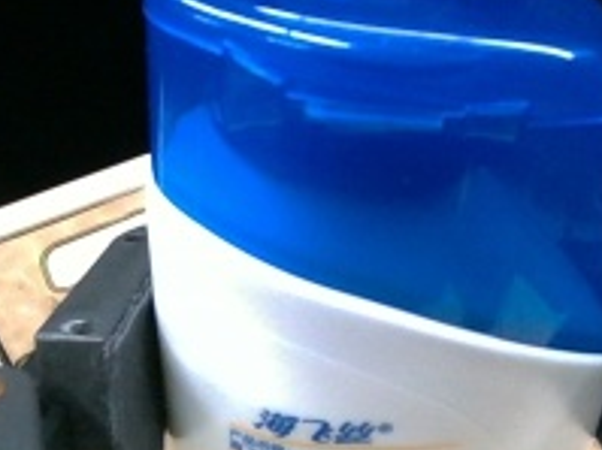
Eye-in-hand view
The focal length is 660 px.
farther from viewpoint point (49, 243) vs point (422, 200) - point (49, 243)
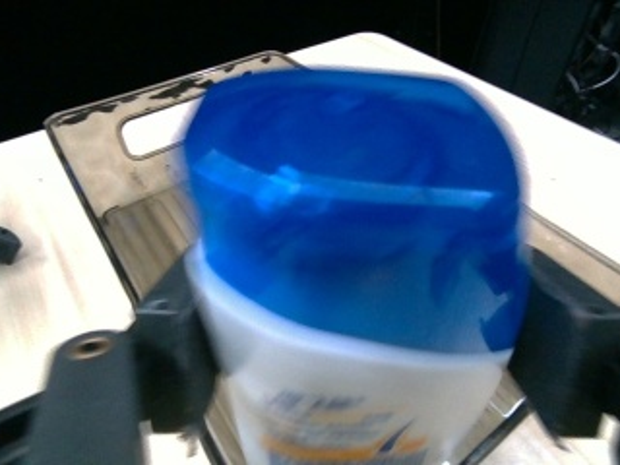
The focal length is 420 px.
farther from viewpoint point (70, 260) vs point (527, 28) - point (527, 28)
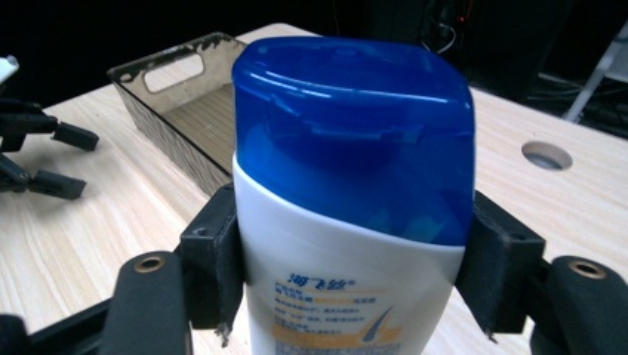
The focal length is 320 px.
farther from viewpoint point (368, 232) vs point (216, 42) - point (216, 42)
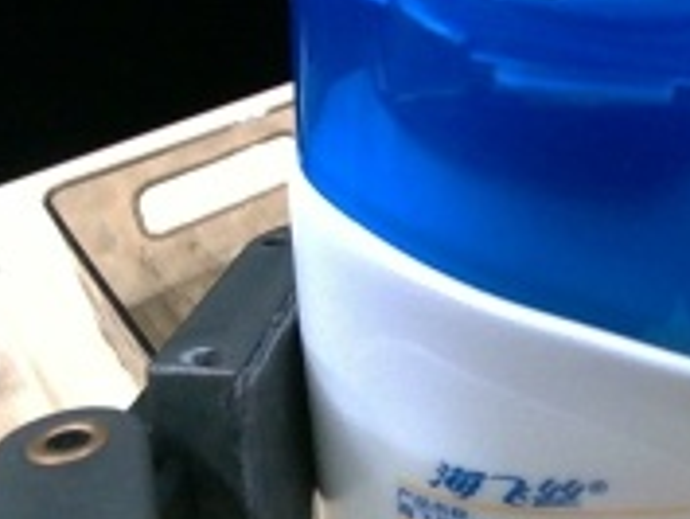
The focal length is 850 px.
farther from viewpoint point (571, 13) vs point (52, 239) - point (52, 239)
